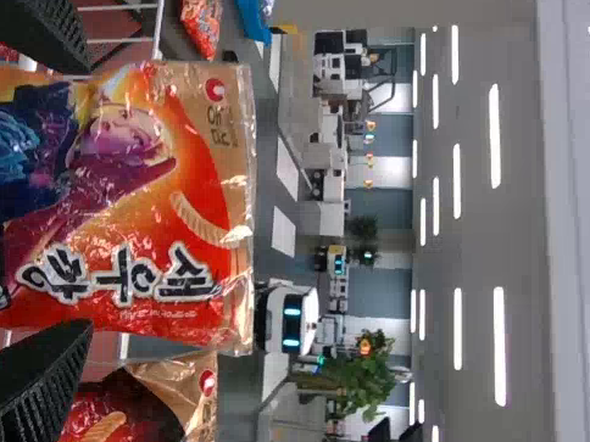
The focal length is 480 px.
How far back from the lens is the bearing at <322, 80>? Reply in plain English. The camera can't see the bearing from here.
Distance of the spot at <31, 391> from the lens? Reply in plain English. Approximately 10.9 cm.
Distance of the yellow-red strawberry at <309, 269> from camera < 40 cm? No yellow-red strawberry in view, so I can't say.
